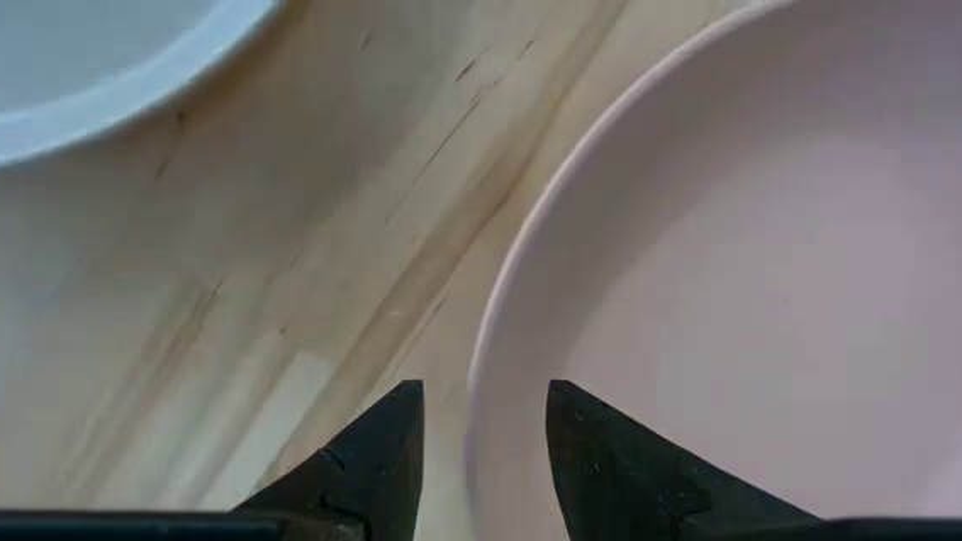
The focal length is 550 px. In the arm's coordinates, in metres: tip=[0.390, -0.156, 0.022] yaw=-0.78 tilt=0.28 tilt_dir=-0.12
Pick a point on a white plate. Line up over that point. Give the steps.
White plate: at (26, 73)
Where the gripper would land: (469, 378)
Offset right in the picture ≈ -0.088 m
Offset up in the picture ≈ 0.065 m
Picture right, in the arm's axes = (cos(yaw), sin(yaw)) = (cos(-0.78), sin(-0.78)) = (0.711, -0.703)
Picture up, in the arm's axes = (-sin(yaw), cos(yaw)) = (0.703, 0.711)
Move = offset right * picture right + offset up * picture up = -0.088 * (0.711, -0.703) + 0.065 * (0.703, 0.711) = (-0.017, 0.108) m
Goal = tip + move = (0.390, -0.156) + (-0.017, 0.108) = (0.373, -0.048) m
Distance to move = sqrt((-0.017)^2 + 0.108^2) = 0.109 m
Lined up already (within 0.02 m)? 0.109 >= 0.02, so no
